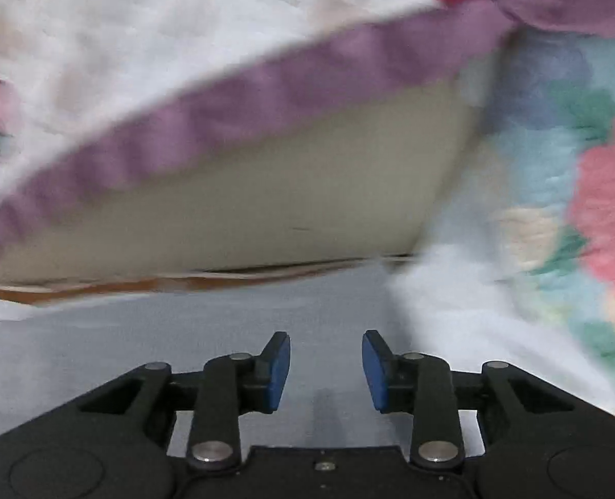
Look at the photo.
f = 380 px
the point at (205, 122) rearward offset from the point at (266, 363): 149 mm
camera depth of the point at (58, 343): 260 mm
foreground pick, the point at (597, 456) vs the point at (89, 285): the point at (597, 456)
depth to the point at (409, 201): 328 mm
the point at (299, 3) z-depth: 198 mm
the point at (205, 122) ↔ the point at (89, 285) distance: 211 mm
